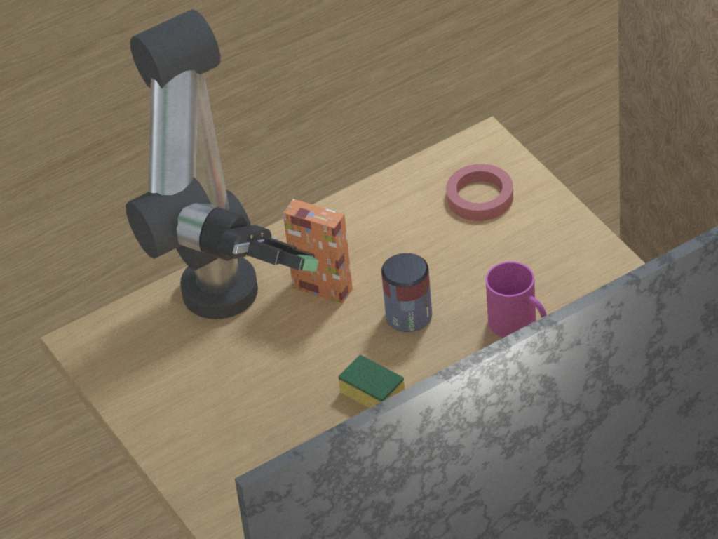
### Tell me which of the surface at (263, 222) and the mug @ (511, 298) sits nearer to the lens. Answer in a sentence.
Between the surface at (263, 222) and the mug @ (511, 298), the one more in the foreground is the mug @ (511, 298).

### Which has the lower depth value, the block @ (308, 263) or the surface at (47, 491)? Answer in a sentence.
Of the block @ (308, 263) and the surface at (47, 491), the one in front from the camera's view is the block @ (308, 263).

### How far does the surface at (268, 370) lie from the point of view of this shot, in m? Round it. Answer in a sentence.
The surface at (268, 370) appears at a camera distance of 4.2 meters.

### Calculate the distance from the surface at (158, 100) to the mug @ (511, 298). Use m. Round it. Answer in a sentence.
The distance separating the surface at (158, 100) and the mug @ (511, 298) is roughly 0.6 meters.

